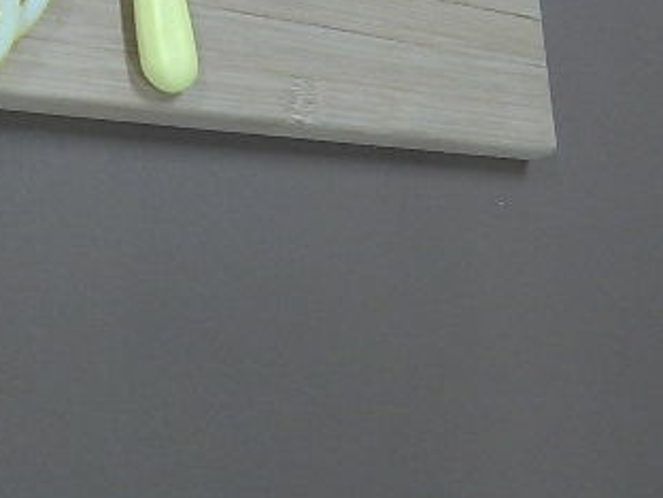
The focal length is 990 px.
Question: What depth would a depth sensor at the camera report for the spot at pixel 213,279? No need to be exact. Don't use digits.
Answer: three hundred fifty-five millimetres

Question: Identify whichever of the spot at pixel 438,128 and the spot at pixel 188,328 lies farther from the camera.
Answer: the spot at pixel 438,128

Question: Estimate how far from the lens the spot at pixel 105,171 is. No need to be exact. Don't use digits.
Answer: three hundred thirty-five millimetres

Question: Checking: how far is the spot at pixel 453,420 from my camera right now? No need to be exact. Don't use digits.
Answer: four hundred seventeen millimetres

